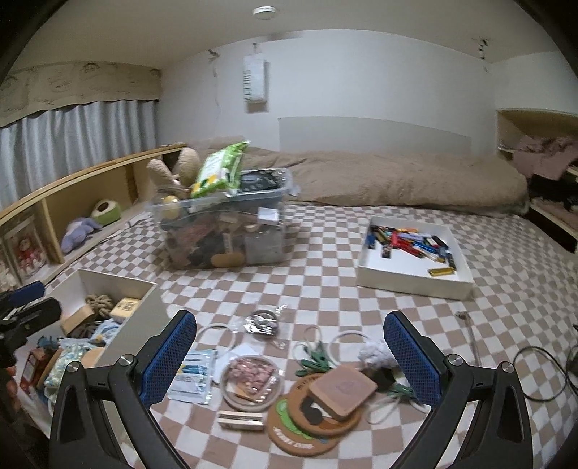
Judging from the image, how far is the spot at pixel (387, 415) from the wooden block near (240, 420) (centimeters)? Just the number.
Answer: 18.2
Which is at a greater distance from the camera, the stacked cork coasters near (307, 429) or the spot at pixel (188, 320)?
Answer: stacked cork coasters near (307, 429)
Determine whether the wooden block near (240, 420) is positioned at a distance of less than 10 centimeters from the camera. (Y/N)
Answer: N
Depth to the spot at pixel (387, 415), please. Report lengths in centimeters. Just the number.
Answer: 20.5
what is distance of the spot at pixel (275, 139) to the camera
Report lengths in centimeters. Just the number.
Answer: 115.8
Give me the range from the camera to the spot at pixel (215, 148). Report lengths in centimeters. Just the number.
Answer: 106.6
Depth order question: does the spot at pixel (104, 226) come after the spot at pixel (270, 223) going away from the camera? (Y/N)
Answer: Y
